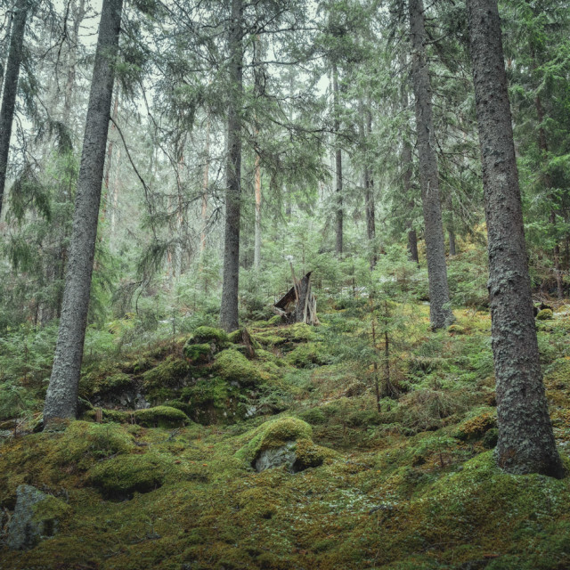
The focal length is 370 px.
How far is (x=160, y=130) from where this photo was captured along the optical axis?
8.86m

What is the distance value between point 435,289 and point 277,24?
29.6 feet

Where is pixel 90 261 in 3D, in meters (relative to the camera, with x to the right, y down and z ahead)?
(-3.86, -0.47, 7.29)

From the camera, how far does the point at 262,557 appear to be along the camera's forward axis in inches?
114

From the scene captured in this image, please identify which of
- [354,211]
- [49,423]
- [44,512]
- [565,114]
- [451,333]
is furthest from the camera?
[354,211]

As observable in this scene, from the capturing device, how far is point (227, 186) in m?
11.3

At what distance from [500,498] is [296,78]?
3543 centimetres

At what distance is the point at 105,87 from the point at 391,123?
9033mm

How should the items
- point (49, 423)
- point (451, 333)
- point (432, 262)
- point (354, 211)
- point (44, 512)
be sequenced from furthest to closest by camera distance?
point (354, 211), point (432, 262), point (451, 333), point (49, 423), point (44, 512)

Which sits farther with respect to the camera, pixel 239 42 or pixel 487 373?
pixel 239 42

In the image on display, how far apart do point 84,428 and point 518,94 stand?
15.5 m

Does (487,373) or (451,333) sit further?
(451,333)

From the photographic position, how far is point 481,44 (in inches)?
155

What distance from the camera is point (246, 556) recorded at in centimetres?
293

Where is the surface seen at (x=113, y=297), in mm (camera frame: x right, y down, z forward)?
(-4240, 297, 9102)

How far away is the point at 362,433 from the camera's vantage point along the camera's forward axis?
5676 millimetres

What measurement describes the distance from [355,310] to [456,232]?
535 inches

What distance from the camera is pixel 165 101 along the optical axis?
878 centimetres

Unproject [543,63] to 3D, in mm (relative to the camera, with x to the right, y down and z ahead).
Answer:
(8748, -7484, 12445)

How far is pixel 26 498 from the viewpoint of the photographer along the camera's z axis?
402cm

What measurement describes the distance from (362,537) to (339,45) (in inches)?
457

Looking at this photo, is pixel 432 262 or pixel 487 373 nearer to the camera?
pixel 487 373

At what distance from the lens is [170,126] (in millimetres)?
9594
